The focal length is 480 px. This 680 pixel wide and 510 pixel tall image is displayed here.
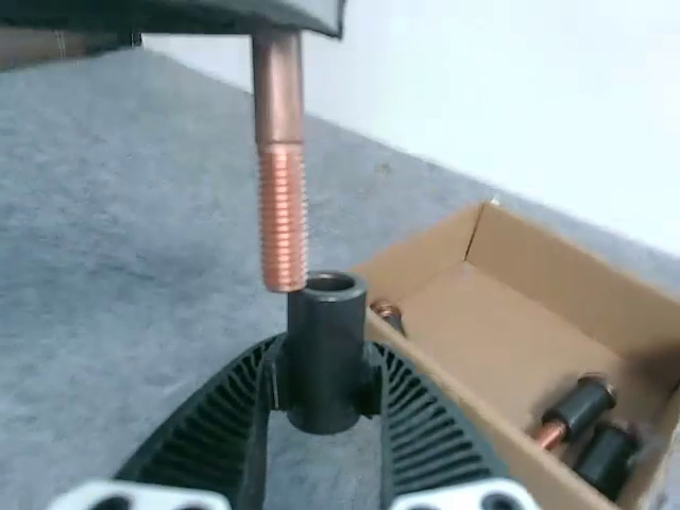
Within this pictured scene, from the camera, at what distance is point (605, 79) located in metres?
0.382

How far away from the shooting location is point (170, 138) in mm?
467

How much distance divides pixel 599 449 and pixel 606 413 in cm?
4.2

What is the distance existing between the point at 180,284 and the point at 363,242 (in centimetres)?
13.6

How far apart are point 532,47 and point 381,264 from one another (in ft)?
0.871

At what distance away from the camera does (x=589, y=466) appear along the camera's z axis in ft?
0.703

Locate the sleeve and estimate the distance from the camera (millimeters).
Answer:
(322,352), 109 millimeters

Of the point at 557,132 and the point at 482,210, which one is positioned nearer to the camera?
the point at 482,210

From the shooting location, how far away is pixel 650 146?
1.258 feet

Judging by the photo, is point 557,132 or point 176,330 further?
point 557,132

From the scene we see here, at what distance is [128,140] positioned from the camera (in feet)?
1.489

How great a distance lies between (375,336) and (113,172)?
29.9 cm

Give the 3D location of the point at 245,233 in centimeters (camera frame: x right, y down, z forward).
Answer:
(-7.9, -1.7, 35.3)

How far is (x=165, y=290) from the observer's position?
29.4 cm

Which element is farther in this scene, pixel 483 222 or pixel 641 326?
pixel 483 222

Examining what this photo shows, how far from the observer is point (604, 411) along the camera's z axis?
241 millimetres

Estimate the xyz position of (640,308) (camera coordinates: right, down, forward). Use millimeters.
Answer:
(164, 30, 274)

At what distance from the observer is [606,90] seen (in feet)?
1.265
